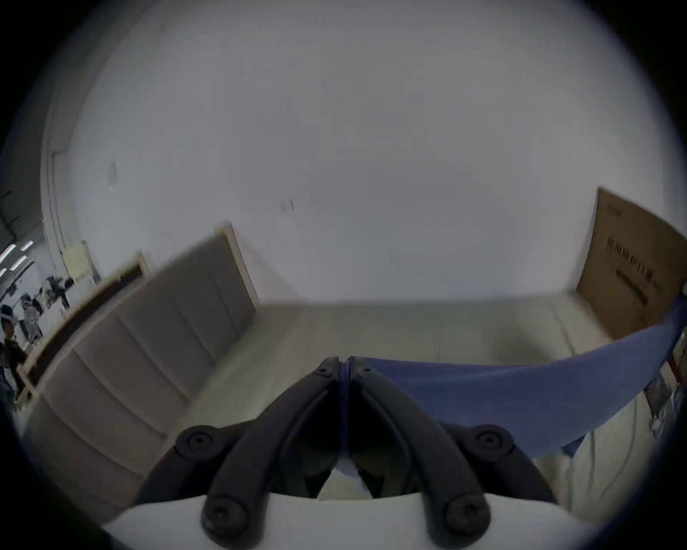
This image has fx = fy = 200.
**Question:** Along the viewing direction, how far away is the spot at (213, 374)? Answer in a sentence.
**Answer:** The estimated depth of the spot at (213, 374) from the camera is 49.2cm.

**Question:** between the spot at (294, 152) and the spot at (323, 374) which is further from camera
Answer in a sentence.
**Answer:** Of the spot at (294, 152) and the spot at (323, 374), the camera is farther from the spot at (294, 152).

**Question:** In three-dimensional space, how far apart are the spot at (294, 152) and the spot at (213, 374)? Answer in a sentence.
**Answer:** In the real scene, the spot at (294, 152) and the spot at (213, 374) are separated by 71.1cm, point to point.

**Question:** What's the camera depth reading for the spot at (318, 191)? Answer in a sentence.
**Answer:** Looking through the camera, the spot at (318, 191) is about 57.6cm away.

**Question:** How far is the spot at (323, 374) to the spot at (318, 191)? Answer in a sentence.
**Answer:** The distance from the spot at (323, 374) to the spot at (318, 191) is 57.5cm.

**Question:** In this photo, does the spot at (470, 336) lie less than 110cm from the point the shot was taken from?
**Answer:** Yes

